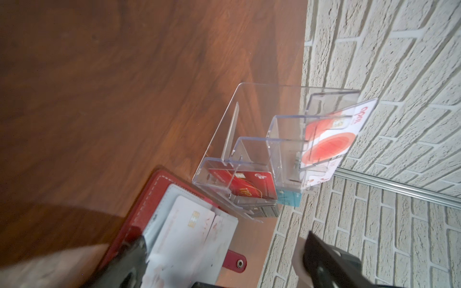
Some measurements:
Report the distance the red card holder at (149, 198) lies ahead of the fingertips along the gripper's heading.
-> 1.2 cm
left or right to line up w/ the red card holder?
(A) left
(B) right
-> (A)
